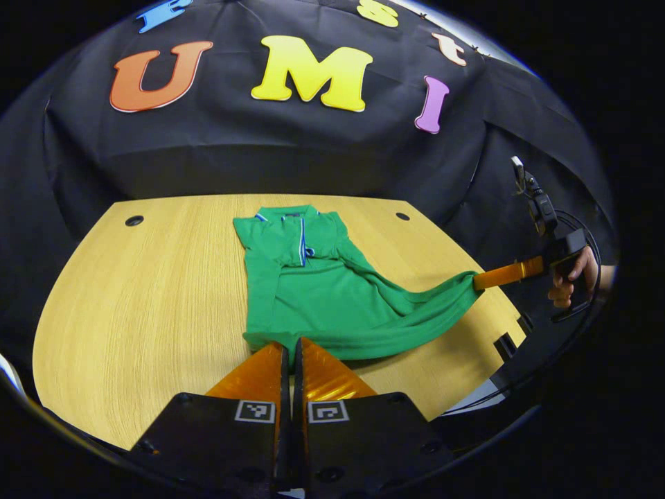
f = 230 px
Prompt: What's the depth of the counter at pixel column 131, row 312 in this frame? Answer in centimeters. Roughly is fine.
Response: Roughly 20 centimeters from the viewpoint.

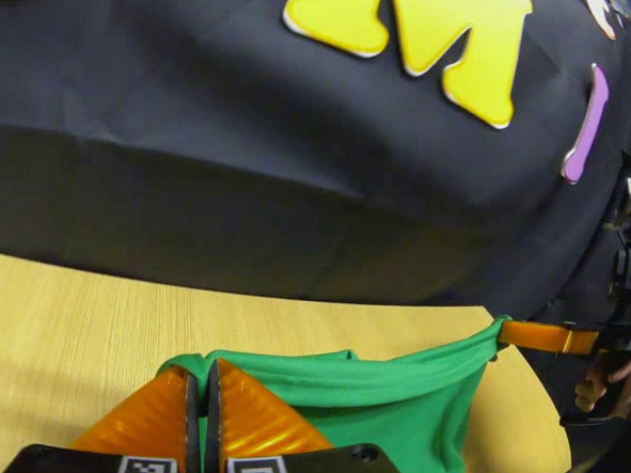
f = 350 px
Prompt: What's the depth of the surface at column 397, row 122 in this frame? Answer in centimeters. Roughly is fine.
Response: Roughly 35 centimeters from the viewpoint.

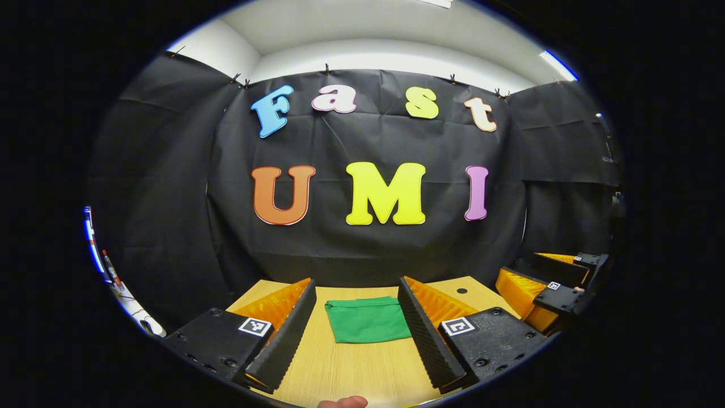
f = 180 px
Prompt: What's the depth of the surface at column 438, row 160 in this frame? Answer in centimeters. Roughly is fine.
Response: Roughly 74 centimeters from the viewpoint.

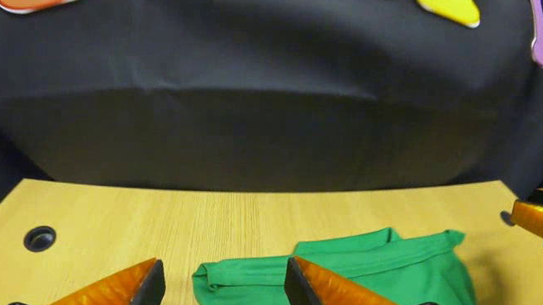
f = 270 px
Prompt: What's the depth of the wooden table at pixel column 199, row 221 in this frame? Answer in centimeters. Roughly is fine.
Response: Roughly 29 centimeters from the viewpoint.

